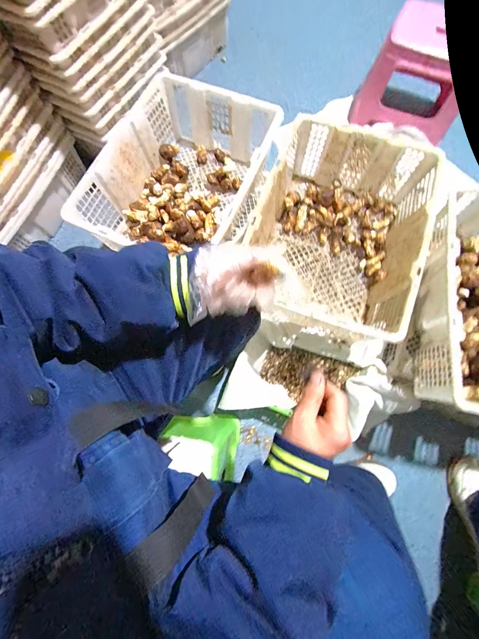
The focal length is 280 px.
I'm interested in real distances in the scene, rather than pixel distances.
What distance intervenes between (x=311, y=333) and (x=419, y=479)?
1.451 feet

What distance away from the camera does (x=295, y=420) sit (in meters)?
0.308

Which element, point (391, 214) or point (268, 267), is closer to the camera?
point (268, 267)

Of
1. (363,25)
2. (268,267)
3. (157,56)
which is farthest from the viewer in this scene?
(363,25)

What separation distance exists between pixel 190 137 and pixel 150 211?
1.006ft

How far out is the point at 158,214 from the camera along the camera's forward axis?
0.721 meters

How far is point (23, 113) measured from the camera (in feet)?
2.427

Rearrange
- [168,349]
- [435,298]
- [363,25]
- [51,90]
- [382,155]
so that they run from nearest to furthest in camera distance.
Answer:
[168,349]
[435,298]
[382,155]
[51,90]
[363,25]

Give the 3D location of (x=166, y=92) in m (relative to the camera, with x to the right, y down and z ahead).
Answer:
(-0.193, -0.601, 0.731)

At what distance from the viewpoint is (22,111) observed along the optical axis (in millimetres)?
736

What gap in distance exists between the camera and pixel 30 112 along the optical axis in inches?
29.65

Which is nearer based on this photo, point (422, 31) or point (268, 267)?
point (268, 267)

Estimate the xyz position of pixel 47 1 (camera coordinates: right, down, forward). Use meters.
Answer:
(-0.407, -0.674, 0.586)

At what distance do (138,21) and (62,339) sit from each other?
0.933m

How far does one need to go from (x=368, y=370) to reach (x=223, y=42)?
1.349m

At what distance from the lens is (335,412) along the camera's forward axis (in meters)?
0.297

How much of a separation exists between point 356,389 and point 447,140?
0.903m

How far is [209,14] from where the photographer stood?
0.971 metres

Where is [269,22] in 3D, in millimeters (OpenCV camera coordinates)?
(140, -1392, 1298)

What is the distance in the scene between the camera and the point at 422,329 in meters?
0.633

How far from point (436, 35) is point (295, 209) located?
0.672 meters

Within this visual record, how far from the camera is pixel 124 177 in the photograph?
718 millimetres
